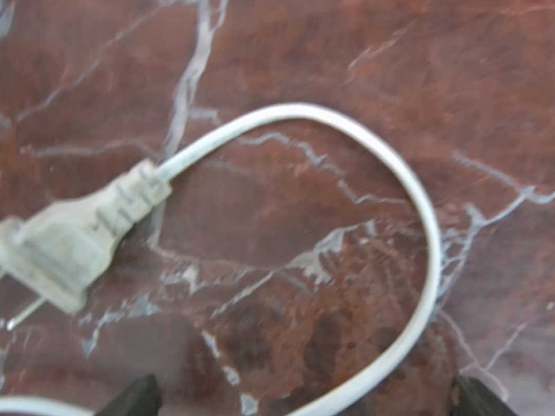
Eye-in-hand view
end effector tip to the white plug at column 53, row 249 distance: 79 mm
